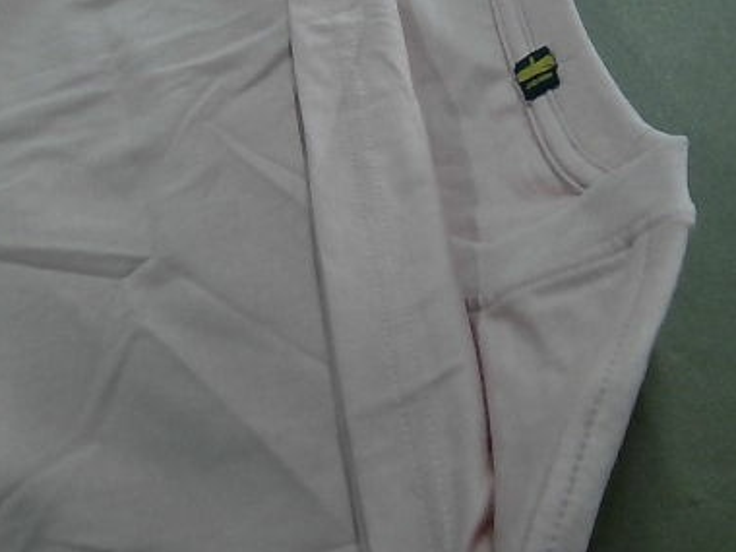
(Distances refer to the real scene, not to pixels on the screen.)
direct distance pixel (355, 303)–pixel (717, 28) - 5.3 inches.
lens-to-pixel (467, 22) distance - 10.8 inches.
farthest of pixel (549, 440) and pixel (223, 508) - Pixel (223, 508).
pixel (717, 28) z distance from camera - 10.1 inches.
Distance (pixel (396, 413), pixel (223, 508)) - 2.2 inches.
depth to pixel (289, 498) - 9.9 inches.
distance pixel (467, 22) to pixel (549, 440) - 5.3 inches.
measured depth of pixel (355, 303) - 10.2 inches.
